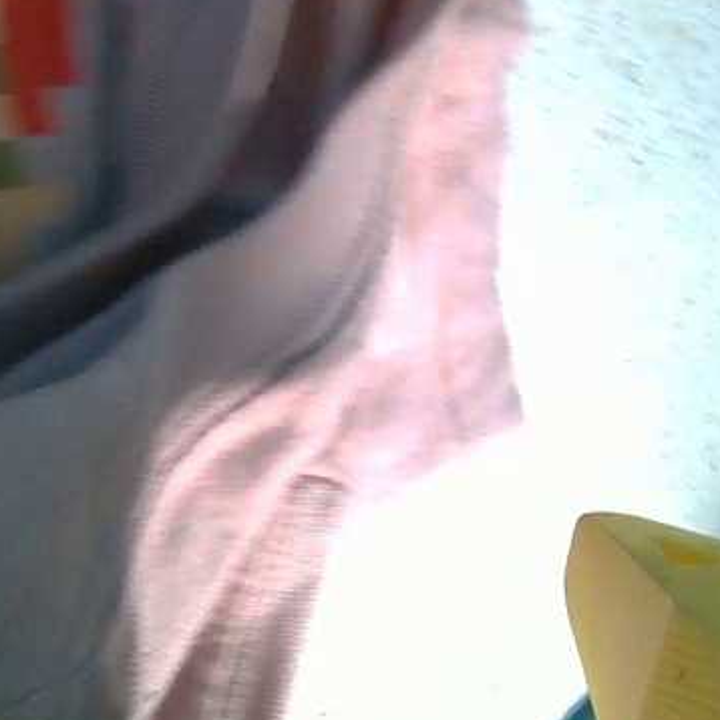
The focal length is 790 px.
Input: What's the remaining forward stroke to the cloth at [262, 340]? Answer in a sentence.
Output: The along-axis distance from the fingertips to the cloth at [262, 340] works out to 7.1 centimetres.
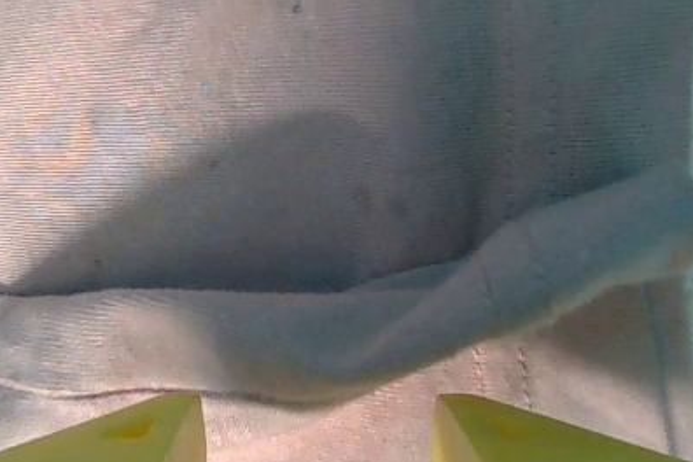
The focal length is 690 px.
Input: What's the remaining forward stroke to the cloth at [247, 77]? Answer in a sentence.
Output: The along-axis distance from the fingertips to the cloth at [247, 77] works out to 4.7 centimetres.
